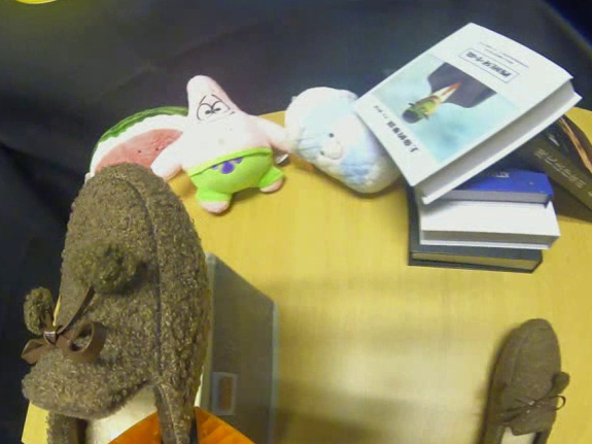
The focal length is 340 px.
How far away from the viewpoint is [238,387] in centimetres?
25.8

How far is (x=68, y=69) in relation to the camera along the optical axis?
1.872ft

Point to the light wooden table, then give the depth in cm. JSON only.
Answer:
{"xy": [383, 357], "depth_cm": 34.8}

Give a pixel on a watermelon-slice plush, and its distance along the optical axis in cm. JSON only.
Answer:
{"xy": [133, 141], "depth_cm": 54.3}

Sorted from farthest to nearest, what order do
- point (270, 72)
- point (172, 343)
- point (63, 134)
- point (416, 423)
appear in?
point (63, 134) → point (270, 72) → point (416, 423) → point (172, 343)

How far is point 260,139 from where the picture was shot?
1.600 ft

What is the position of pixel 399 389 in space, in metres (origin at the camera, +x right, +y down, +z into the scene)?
(0.131, 0.196, 0.321)

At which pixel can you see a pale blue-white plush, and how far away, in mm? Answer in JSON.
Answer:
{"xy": [337, 139], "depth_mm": 422}

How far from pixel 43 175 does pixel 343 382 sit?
1092 mm

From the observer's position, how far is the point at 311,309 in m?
0.41

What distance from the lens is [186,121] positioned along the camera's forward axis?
0.54 metres

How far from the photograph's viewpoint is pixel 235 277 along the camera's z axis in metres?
0.32

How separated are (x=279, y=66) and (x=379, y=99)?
1.116ft

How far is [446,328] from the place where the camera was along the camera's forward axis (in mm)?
346

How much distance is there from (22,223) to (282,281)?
0.87 m

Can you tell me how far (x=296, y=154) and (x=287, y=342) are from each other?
0.977 feet

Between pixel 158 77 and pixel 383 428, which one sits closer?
pixel 383 428

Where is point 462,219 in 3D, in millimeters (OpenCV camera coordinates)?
(185, -11, 337)

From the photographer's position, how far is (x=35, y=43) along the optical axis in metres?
0.48

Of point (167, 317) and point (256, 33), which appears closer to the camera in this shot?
point (167, 317)
